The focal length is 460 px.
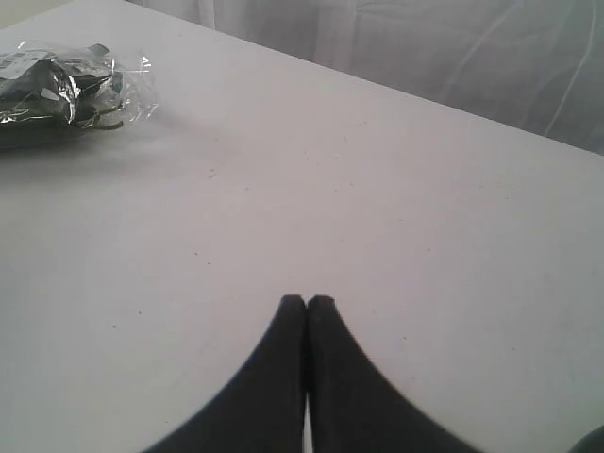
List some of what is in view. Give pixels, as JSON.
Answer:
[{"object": "crinkled clear plastic bag", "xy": [66, 79]}]

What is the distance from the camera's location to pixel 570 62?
24.41 inches

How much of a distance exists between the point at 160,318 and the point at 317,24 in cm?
56.7

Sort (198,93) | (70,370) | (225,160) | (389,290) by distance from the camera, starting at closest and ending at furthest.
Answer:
(70,370)
(389,290)
(225,160)
(198,93)

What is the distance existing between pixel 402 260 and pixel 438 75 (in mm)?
398

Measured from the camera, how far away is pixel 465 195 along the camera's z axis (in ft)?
1.689

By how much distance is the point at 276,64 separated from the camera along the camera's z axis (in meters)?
0.707

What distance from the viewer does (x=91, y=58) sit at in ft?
1.768

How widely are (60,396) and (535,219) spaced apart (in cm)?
46.4

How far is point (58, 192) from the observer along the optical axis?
1.496 feet

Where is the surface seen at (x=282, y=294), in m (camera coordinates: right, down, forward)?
(-0.015, 0.075, 0.388)

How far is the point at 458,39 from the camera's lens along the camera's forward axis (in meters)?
0.673

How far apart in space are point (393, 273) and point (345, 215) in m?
0.081

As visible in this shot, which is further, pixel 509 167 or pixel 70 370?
pixel 509 167

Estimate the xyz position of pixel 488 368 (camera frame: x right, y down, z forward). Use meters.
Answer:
(0.143, 0.124, 0.358)

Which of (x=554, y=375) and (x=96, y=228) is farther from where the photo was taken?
(x=96, y=228)

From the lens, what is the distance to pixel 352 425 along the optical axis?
65 mm

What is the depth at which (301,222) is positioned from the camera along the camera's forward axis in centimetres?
45.5
